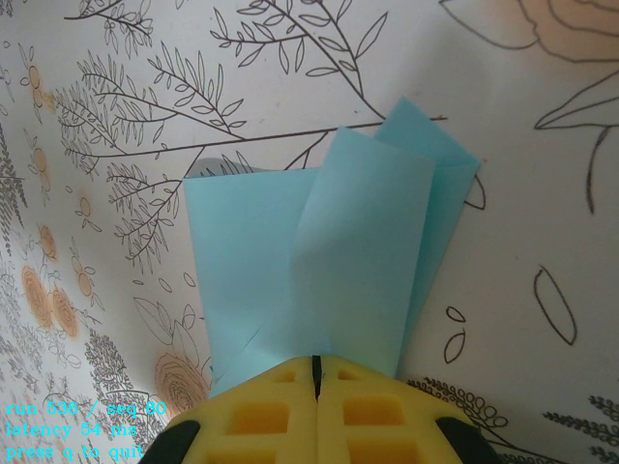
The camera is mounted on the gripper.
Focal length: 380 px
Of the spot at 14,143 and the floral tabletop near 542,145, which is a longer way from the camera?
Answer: spot at 14,143
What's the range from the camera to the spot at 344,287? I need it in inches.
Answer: 3
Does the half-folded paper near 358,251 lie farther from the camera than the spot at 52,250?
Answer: nope
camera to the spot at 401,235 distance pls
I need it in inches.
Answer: 3
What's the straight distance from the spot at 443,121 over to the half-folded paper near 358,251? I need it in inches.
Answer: 1
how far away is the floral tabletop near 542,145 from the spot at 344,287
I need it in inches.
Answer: 2
